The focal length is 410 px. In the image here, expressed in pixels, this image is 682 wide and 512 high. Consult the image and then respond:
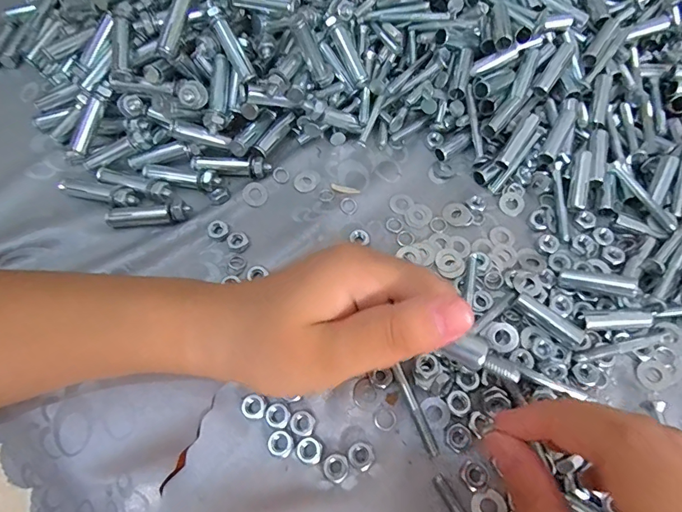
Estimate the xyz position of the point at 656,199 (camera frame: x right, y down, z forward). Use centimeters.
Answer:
(20.6, -3.7, 27.1)

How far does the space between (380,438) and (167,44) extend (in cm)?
27.4

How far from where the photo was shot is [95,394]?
23.4cm

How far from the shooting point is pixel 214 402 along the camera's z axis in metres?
0.228

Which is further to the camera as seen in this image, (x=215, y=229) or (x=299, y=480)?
(x=215, y=229)

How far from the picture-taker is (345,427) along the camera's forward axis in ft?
0.735

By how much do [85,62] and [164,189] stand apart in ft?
0.364

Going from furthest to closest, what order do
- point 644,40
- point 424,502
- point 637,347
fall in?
point 644,40 > point 637,347 > point 424,502

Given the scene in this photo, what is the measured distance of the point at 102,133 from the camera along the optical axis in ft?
0.980

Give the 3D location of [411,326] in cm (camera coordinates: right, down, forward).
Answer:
(2.4, 2.4, 14.3)

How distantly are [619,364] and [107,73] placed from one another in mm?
372

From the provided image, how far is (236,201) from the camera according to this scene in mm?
284

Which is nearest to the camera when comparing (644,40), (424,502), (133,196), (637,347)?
(424,502)

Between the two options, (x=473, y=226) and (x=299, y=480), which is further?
(x=473, y=226)

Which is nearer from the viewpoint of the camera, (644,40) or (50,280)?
(50,280)

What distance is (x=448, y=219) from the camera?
27.8 cm

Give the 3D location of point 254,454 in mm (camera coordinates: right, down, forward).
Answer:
(-46, 104, 218)

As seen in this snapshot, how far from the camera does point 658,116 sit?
29.5cm

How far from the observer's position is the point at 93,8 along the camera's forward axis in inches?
11.42

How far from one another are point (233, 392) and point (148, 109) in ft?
0.675

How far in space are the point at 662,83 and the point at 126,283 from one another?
382 mm

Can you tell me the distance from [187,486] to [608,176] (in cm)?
31.6

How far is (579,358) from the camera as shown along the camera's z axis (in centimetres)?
22.8
